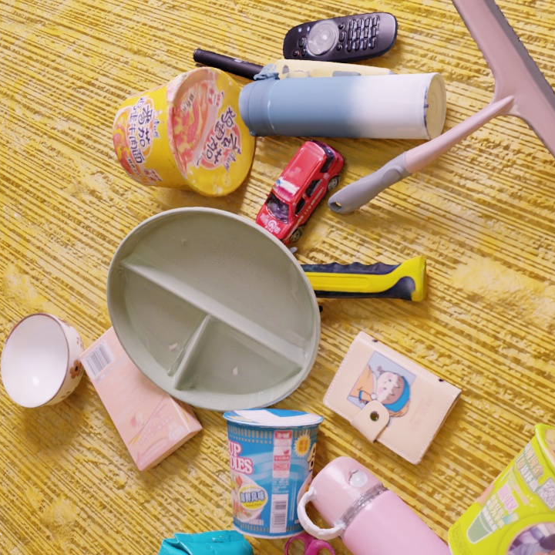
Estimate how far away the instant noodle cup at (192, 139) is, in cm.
79.4
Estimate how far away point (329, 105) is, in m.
0.702
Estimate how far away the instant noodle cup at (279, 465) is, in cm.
68.5
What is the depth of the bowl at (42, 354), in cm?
86.7
